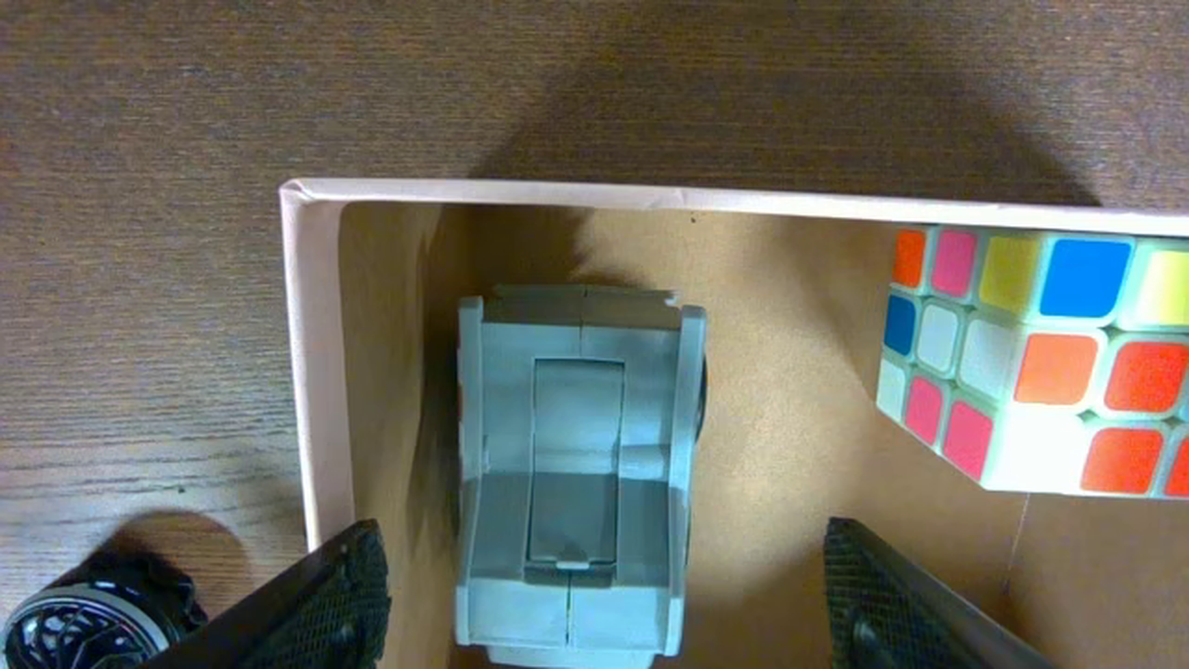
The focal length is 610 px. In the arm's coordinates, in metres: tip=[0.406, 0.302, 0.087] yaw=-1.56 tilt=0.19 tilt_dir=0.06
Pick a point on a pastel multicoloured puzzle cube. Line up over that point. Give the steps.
Pastel multicoloured puzzle cube: pixel (1026, 363)
Where the gripper would land: (590, 467)
Offset right in the image ≈ 0.093 m
Offset up in the image ≈ 0.019 m
Image right, in the arm's axes = (cos(yaw), sin(yaw)) = (cos(-1.56), sin(-1.56)) = (0.011, -1.000)
Image up, in the arm's axes = (-sin(yaw), cos(yaw)) = (1.000, 0.011)
Move = offset right * image right + offset up * image up = 0.093 * (0.011, -1.000) + 0.019 * (1.000, 0.011) = (0.020, -0.093) m
Target = tip + move = (0.406, 0.302) + (0.020, -0.093) = (0.426, 0.209) m
Length of the move = sqrt(0.020^2 + (-0.093)^2) = 0.095 m
Already lined up (within 0.02 m)? 0.095 >= 0.02, so no
